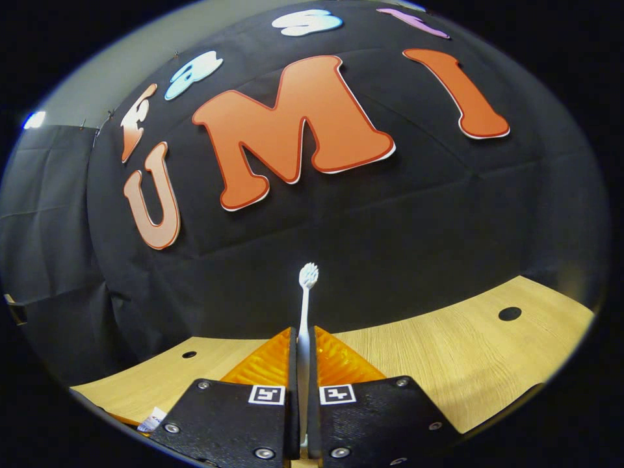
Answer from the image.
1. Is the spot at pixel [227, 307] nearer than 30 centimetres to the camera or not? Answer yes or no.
no
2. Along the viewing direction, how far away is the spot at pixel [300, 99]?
The photo places the spot at pixel [300, 99] at a depth of 30.6 centimetres.
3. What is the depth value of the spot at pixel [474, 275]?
From the look of it, the spot at pixel [474, 275] is 34.4 centimetres from the camera.
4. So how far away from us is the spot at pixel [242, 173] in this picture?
The distance from the camera to the spot at pixel [242, 173] is 36.3 centimetres.
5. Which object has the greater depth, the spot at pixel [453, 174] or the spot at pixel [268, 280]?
Of the two, the spot at pixel [453, 174] and the spot at pixel [268, 280], the farther is the spot at pixel [268, 280].
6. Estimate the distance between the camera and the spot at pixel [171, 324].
From where the picture was taken, the spot at pixel [171, 324] is about 48.5 centimetres away.
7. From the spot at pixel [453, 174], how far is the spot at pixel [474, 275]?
The Euclidean distance from the spot at pixel [453, 174] to the spot at pixel [474, 275] measures 24.7 centimetres.
